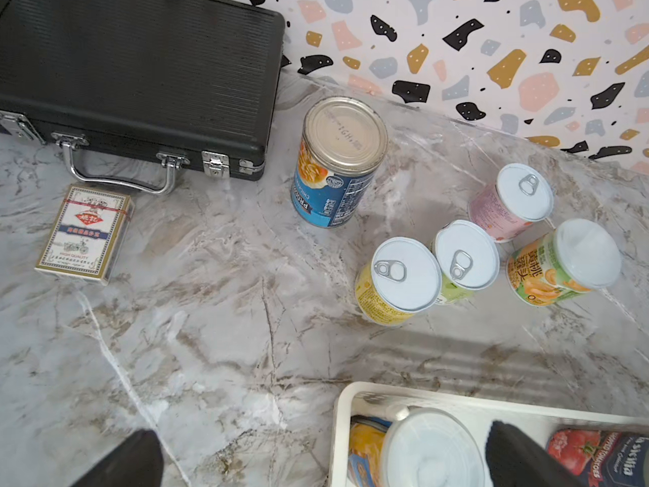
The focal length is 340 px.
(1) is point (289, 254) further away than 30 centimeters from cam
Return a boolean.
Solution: true
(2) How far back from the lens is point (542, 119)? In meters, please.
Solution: It's roughly 0.532 meters from the lens.
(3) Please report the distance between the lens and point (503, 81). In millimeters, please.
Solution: It's 490 millimeters away.
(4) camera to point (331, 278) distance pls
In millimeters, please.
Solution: Roughly 389 millimeters.
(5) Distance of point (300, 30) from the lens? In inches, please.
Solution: Estimated at 18.4 inches.
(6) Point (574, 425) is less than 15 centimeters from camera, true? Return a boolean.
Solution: false
